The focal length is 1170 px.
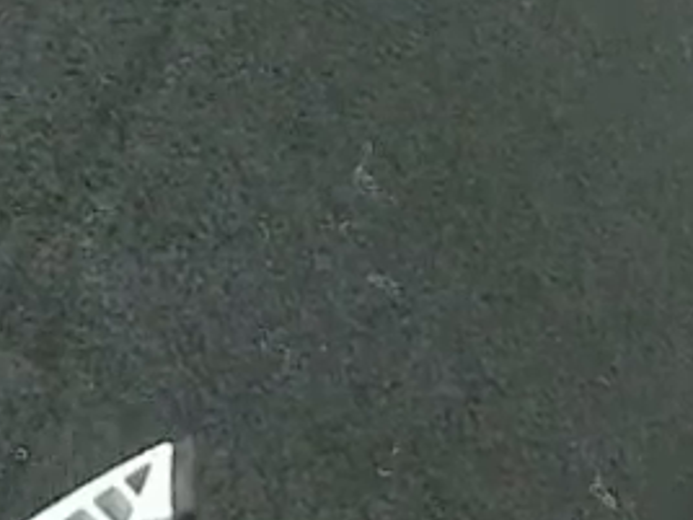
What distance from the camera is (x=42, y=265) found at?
22.7 cm

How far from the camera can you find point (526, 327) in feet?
0.857

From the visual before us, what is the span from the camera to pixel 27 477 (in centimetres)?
20.0

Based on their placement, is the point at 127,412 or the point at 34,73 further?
the point at 34,73

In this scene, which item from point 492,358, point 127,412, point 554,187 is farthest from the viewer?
point 554,187

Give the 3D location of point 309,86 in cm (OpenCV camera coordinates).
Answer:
(-0.9, -4.2, 28.5)

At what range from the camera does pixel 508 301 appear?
264mm

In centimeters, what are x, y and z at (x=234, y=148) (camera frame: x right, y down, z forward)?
(-2.5, -2.5, 26.3)

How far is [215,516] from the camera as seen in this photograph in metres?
0.208

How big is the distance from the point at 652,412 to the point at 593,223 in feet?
0.170

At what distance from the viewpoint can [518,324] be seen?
26.1 centimetres

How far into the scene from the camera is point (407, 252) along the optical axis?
0.262 m

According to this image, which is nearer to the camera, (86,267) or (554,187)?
(86,267)

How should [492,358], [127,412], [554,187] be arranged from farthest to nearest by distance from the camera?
[554,187] > [492,358] > [127,412]

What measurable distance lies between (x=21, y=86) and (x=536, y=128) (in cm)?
12.9

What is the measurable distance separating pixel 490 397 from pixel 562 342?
0.026 m

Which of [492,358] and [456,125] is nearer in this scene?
[492,358]

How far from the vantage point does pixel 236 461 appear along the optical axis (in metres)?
0.216

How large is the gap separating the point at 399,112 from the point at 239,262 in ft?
0.223

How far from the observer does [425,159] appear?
0.283 meters

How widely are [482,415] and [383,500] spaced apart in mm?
32

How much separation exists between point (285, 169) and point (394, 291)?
38 millimetres

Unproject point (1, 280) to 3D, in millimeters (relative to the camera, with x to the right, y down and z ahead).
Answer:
(-66, 4, 222)
